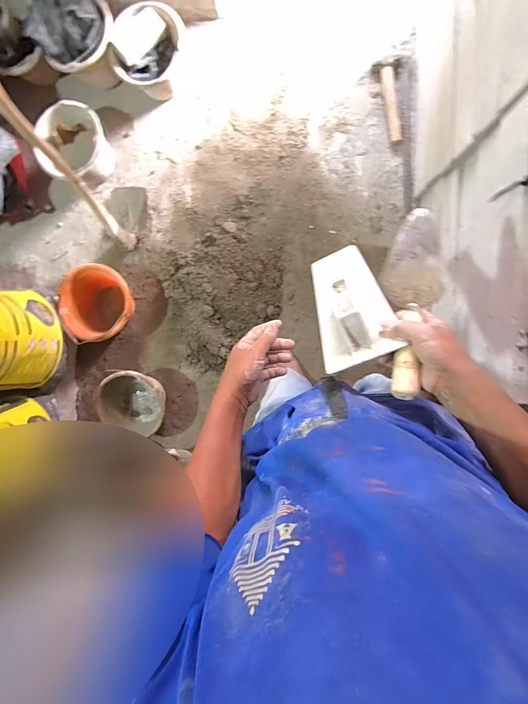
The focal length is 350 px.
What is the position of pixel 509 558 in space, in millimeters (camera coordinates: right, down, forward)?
(141, 118, 201)

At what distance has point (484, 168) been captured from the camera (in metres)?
0.814

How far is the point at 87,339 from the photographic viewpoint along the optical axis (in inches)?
47.23

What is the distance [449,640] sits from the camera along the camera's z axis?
17.1 centimetres

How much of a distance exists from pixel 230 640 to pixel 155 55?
1.547 m

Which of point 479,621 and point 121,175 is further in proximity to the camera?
point 121,175

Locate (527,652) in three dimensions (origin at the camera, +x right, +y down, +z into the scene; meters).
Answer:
(0.119, 0.136, 0.159)

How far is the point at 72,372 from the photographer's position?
4.503ft

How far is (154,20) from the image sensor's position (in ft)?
3.700

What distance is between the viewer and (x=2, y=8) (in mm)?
1134

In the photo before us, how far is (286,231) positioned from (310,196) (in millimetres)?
155

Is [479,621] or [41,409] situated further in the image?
[41,409]

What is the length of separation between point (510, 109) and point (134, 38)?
115.2cm

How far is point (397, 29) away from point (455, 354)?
138.5 cm

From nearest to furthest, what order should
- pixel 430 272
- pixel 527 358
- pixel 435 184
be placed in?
pixel 430 272 → pixel 527 358 → pixel 435 184

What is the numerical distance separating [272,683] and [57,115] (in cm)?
159.6

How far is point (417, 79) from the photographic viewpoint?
3.954ft

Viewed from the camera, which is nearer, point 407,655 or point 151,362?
point 407,655

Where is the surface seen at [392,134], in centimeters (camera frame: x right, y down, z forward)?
(44.8, -75.8, 122.3)

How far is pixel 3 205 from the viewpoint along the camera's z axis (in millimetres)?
1304

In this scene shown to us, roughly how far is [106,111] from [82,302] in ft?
2.494

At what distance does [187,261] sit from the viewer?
1.299 metres

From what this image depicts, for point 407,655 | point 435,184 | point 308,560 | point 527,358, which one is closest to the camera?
point 407,655
